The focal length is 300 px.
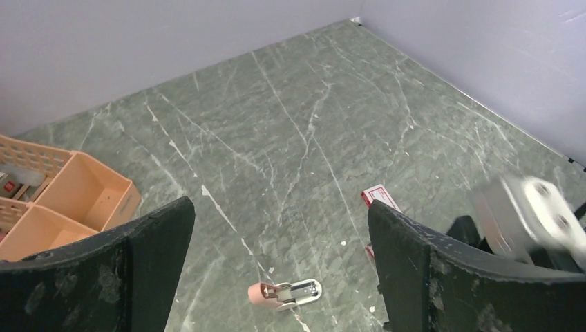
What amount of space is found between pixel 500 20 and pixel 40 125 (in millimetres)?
911

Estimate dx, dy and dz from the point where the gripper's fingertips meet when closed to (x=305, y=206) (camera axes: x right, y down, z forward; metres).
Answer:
(0.026, 0.043, 0.322)

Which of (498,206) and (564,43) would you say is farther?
(564,43)

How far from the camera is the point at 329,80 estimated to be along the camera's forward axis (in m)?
0.67

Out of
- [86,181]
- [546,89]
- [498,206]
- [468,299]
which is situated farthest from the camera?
[546,89]

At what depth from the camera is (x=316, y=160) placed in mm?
527

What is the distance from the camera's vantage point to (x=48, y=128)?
523mm

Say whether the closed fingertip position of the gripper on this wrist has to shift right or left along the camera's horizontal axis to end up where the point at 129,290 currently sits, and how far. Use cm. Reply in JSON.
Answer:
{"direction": "left", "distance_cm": 4.4}

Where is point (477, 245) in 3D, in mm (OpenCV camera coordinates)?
(128, 54, 205)

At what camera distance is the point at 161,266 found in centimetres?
11.1

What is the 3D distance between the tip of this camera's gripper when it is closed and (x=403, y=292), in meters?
0.07

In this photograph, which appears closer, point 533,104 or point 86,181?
point 86,181

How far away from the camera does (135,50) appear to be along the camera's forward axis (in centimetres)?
54.8

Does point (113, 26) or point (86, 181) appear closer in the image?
point (86, 181)

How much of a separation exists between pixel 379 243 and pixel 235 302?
30.8 centimetres

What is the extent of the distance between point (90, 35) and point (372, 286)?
589mm

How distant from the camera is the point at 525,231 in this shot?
0.15 metres

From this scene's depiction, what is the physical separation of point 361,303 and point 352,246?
78 millimetres

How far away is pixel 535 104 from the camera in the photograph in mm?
628

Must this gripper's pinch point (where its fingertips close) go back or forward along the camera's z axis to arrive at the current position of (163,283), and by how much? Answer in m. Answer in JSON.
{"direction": "back", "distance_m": 0.036}

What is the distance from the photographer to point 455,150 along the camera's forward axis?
0.57 metres

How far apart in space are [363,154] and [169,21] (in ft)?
1.43

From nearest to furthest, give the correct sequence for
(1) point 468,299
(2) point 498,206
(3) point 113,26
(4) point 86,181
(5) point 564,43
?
(1) point 468,299 < (2) point 498,206 < (4) point 86,181 < (3) point 113,26 < (5) point 564,43

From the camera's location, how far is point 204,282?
39.1 cm

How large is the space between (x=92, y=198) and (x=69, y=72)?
0.764 feet

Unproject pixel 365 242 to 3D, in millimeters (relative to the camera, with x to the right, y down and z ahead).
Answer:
(109, 111, 443)

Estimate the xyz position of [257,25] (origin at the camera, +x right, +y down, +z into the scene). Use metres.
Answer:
(-0.079, -0.324, 0.675)
